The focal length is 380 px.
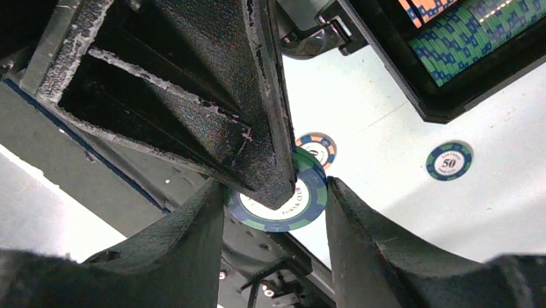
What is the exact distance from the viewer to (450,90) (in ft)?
0.88

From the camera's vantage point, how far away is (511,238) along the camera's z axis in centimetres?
39.0

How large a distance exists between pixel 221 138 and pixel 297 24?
0.19 m

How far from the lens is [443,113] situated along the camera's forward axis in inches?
10.41

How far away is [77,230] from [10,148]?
0.11m

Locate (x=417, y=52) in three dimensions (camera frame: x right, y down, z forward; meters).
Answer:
(0.097, -0.068, 0.249)

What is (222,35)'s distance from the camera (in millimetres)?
99

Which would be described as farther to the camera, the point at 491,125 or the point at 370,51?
the point at 491,125

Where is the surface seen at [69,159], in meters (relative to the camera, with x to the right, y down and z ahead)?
(-0.187, 0.005, 0.349)

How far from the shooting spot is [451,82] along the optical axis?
26.6 centimetres

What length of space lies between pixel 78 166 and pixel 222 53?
0.30 m

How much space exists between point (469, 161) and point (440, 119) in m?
0.10

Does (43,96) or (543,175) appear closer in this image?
(43,96)

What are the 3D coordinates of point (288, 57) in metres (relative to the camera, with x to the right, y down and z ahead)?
(0.013, -0.077, 0.297)

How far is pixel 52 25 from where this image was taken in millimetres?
86

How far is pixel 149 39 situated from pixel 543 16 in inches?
10.00

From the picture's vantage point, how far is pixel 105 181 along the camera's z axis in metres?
0.36

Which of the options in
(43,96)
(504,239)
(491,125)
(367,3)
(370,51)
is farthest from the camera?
(504,239)

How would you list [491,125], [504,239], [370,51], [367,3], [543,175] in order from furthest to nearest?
[504,239], [543,175], [491,125], [370,51], [367,3]

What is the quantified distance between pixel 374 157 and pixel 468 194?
0.339 ft

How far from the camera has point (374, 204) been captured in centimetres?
37.4

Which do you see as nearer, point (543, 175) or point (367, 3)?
point (367, 3)

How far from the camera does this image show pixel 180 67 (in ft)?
0.34
